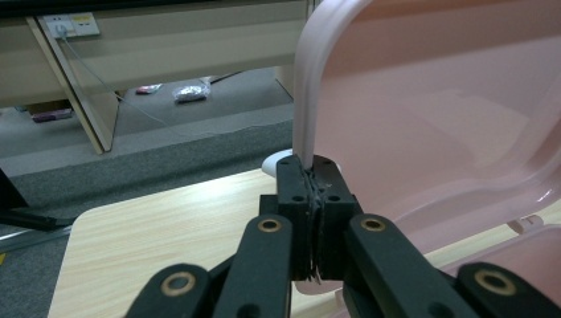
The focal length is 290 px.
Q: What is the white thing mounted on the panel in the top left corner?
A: A power outlet with a plug
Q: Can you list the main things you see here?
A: Black gripper, pink plastic container with lid, wooden tabletop, power outlet, cable, grey carpet
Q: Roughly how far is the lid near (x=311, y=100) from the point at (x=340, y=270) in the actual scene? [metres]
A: 0.053 m
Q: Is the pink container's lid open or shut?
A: Open
